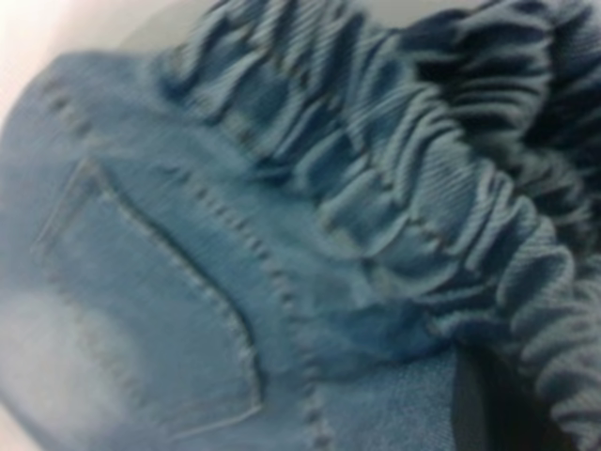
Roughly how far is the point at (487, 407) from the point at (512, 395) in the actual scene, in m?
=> 0.006 m
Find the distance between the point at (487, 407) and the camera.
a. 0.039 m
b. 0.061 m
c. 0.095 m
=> c
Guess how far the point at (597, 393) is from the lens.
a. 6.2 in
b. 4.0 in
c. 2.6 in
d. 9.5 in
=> b
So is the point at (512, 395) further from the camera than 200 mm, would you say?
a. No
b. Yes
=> a
